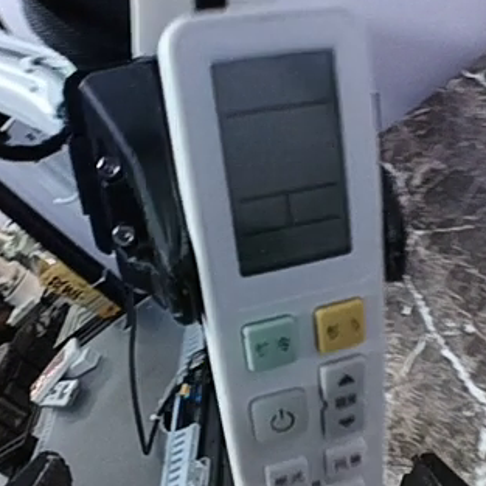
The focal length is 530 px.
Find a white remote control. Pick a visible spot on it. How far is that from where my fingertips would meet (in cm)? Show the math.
Where the fingertips would meet: pixel (238, 484), depth ~ 9.4 cm
White remote control: pixel (270, 103), depth ~ 8.7 cm
Forward = object depth - fingertip depth = 8.7 - 9.4 = -0.7 cm
Right of the fingertips ~ 0.5 cm
Down from the fingertips ~ -7.0 cm
Total distance = sqrt(forward**2 + right**2 + down**2) = sqrt((-0.7)**2 + 0.5**2 + (-7.0)**2) = 7.1 cm
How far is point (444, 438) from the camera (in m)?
0.320
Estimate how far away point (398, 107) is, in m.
0.695
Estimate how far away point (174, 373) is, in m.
0.645
